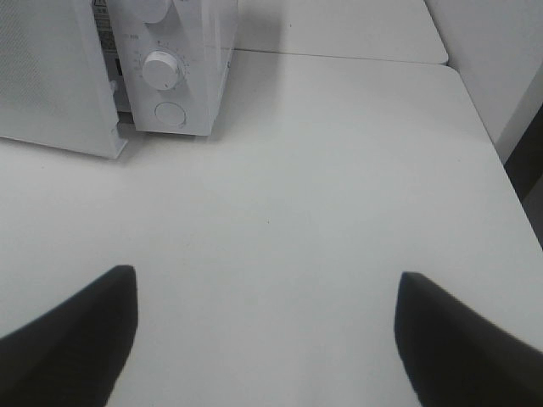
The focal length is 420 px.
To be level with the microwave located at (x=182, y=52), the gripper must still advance 14.2 in.
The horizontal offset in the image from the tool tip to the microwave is 3.3 in to the left.
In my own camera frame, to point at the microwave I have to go up.
